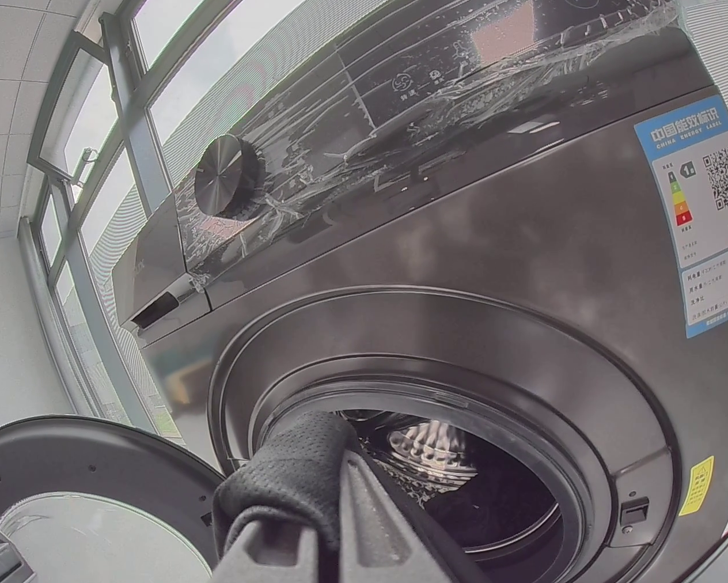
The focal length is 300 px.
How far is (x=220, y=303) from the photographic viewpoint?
232 mm

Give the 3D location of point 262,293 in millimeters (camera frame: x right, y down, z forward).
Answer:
(-74, 1, 212)

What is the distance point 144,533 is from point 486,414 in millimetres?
362

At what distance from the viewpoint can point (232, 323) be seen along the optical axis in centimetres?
23.5

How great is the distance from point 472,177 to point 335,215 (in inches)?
3.08

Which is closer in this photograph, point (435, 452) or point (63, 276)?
point (435, 452)

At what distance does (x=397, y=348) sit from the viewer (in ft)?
0.630

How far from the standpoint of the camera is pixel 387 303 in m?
0.181

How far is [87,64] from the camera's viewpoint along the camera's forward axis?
4.061ft

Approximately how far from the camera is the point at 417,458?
20.94 inches

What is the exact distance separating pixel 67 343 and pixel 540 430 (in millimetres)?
4079

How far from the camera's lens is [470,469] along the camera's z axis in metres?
0.473

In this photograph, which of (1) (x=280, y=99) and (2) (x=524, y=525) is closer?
(1) (x=280, y=99)

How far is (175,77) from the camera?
1.139 m

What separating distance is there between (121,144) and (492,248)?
2.140 metres

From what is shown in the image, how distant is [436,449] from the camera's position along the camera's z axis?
524mm

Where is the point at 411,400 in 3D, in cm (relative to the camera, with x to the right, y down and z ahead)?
(3.2, 7.1, 19.1)

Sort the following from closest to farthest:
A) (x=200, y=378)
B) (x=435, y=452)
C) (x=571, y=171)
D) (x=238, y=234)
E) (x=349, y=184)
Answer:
(x=571, y=171) < (x=349, y=184) < (x=238, y=234) < (x=200, y=378) < (x=435, y=452)

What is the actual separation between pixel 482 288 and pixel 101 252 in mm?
2592

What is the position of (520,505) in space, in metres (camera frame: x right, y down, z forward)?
(0.226, 0.291, 0.339)

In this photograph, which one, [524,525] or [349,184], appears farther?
[524,525]

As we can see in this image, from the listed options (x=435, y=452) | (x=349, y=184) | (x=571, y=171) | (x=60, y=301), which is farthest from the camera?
(x=60, y=301)

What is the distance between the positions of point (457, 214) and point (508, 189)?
2.8 cm
